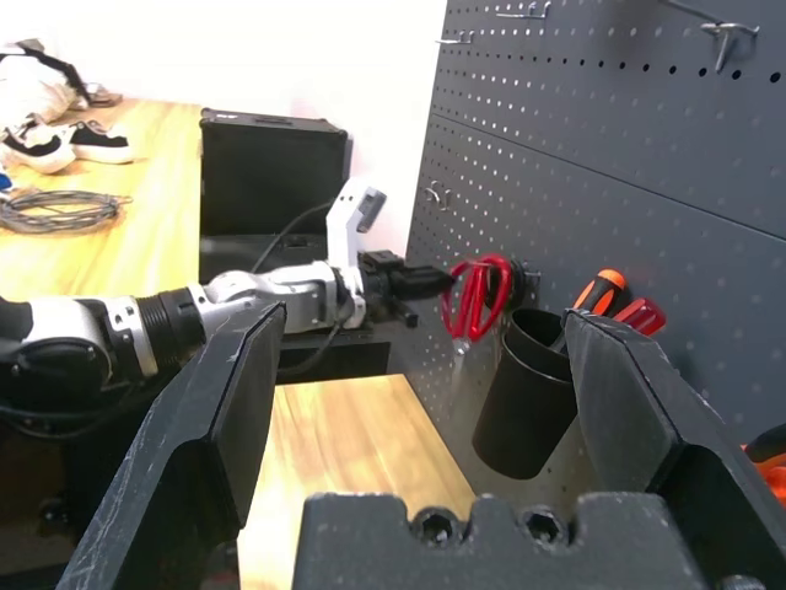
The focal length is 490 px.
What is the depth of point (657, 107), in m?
0.35
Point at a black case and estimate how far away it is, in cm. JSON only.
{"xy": [272, 166], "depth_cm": 152.1}
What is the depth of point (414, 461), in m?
0.65
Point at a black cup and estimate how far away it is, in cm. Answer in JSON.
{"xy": [528, 412], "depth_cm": 34.7}
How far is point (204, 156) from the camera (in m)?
1.43
